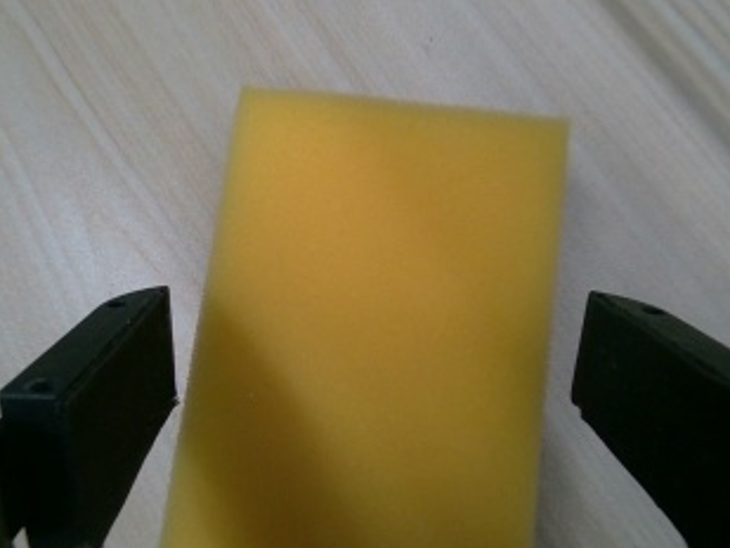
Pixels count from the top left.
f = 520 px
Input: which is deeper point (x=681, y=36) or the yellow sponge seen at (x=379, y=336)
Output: point (x=681, y=36)
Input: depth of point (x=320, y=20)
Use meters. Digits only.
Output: 0.143
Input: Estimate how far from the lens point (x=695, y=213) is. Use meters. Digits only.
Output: 0.135
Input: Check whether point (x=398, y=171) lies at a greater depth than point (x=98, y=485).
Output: yes
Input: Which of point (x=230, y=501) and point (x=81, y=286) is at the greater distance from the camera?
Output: point (x=81, y=286)
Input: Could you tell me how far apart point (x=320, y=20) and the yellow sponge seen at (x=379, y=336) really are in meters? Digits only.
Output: 0.094
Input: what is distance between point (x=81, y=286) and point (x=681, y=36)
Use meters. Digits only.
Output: 0.173
